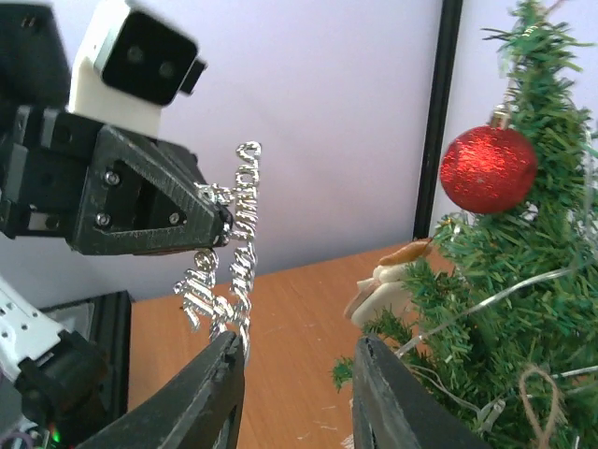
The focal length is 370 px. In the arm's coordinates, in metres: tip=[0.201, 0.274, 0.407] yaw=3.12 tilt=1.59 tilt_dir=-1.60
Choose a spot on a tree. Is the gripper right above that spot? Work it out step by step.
Tree: at (545, 325)
Going straight down, the gripper lands: below the picture
Gap right in the picture ≈ 0.143 m
Gap up in the picture ≈ 0.097 m
Picture right, in the arm's axes = (cos(yaw), sin(yaw)) = (cos(3.12), sin(3.12)) = (-1.000, 0.022)
Picture up, in the arm's axes = (-sin(yaw), cos(yaw)) = (-0.022, -1.000)
Move = gap right × picture right + gap up × picture up = 0.143 × (-1.000, 0.022) + 0.097 × (-0.022, -1.000) = (-0.145, -0.094) m
Goal = tip + move = (0.201, 0.274) + (-0.145, -0.094) = (0.056, 0.180) m
Length of the move = √((-0.145)² + (-0.094)²) = 0.173 m
Lined up (within 0.02 m)? 0.173 ≥ 0.02, so no
